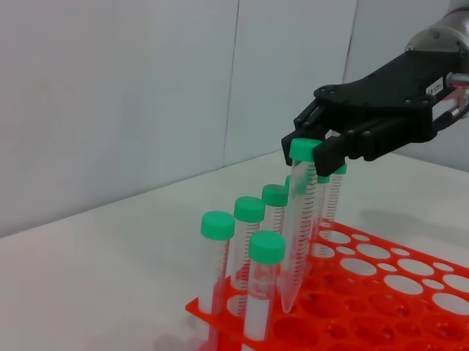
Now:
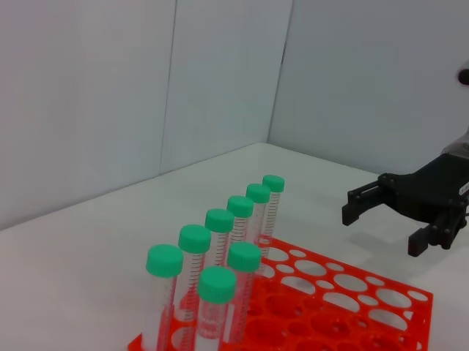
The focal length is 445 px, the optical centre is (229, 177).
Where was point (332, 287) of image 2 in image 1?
[395, 270]
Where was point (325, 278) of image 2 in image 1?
[387, 262]
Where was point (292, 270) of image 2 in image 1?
[353, 253]
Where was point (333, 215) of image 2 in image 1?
[406, 208]
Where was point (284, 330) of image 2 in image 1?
[340, 305]
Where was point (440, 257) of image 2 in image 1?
out of view
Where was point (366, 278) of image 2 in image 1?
[434, 264]
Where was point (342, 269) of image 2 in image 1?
[408, 254]
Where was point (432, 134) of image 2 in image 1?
out of view
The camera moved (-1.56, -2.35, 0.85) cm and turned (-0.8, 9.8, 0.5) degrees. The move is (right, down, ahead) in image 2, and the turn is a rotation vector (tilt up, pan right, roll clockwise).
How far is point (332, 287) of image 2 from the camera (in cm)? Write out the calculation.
Same point in image 1: (395, 270)
Lens distortion: small
Without the rotation = (395, 270) rotated by (0.8, -9.8, -0.5) degrees = (313, 258)
Disparity in y = 258 − 287 = -29 px
Pixels from centre = 258 − 177 = 81 px
Depth = (focal length × move down − pixels from centre × move ahead) / disparity = (445 × (-2.35) − 81 × 0.85) / (-29) = (-1045.75 − 68.85) / (-29) = -1114.6 / (-29) = 38.4 cm
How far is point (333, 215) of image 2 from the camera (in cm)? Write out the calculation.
Same point in image 1: (406, 208)
Lens distortion: small
Without the rotation = (406, 208) rotated by (0.8, -9.8, -0.5) degrees = (323, 199)
Disparity in y = 199 − 215 = -16 px
Pixels from centre = 199 − 177 = 22 px
Depth = (focal length × move down − pixels from centre × move ahead) / disparity = (445 × (-2.35) − 22 × 0.85) / (-16) = (-1045.75 − 18.7) / (-16) = -1064.45 / (-16) = 66.5 cm
